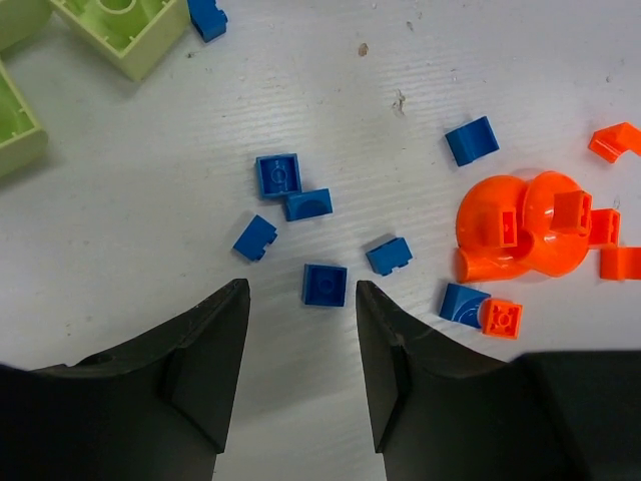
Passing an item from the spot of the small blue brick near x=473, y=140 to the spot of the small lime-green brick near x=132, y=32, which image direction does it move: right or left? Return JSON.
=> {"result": "left"}
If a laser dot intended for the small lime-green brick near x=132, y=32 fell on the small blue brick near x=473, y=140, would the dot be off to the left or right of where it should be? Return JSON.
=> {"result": "right"}
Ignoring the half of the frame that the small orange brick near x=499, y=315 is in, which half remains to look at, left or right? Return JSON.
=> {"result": "left"}
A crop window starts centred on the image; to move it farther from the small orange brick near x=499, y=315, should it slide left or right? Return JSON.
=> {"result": "left"}
